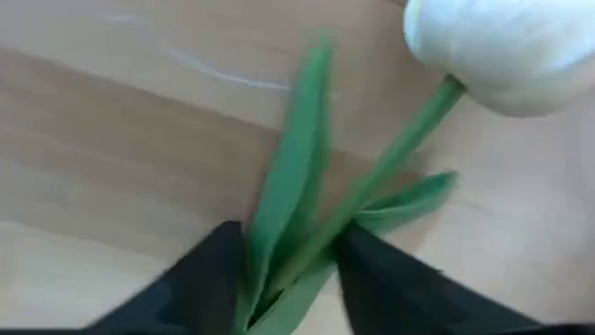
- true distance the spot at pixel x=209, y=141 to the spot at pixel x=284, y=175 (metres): 0.02
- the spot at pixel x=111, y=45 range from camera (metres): 0.08
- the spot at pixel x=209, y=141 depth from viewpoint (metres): 0.10
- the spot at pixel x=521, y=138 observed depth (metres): 0.11
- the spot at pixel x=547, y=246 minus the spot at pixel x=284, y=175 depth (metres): 0.03
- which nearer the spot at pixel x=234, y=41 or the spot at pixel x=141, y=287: spot at pixel x=234, y=41
